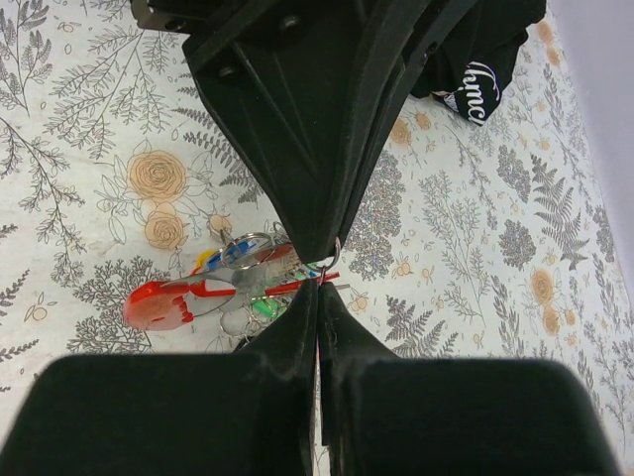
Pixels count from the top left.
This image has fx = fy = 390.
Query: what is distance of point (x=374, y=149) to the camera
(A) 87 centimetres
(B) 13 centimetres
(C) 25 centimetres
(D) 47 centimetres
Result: (B) 13 centimetres
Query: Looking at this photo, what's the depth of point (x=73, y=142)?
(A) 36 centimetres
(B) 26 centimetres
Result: (B) 26 centimetres
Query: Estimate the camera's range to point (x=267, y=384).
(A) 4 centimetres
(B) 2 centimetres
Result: (A) 4 centimetres
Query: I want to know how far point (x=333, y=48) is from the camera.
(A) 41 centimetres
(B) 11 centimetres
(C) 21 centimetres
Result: (B) 11 centimetres
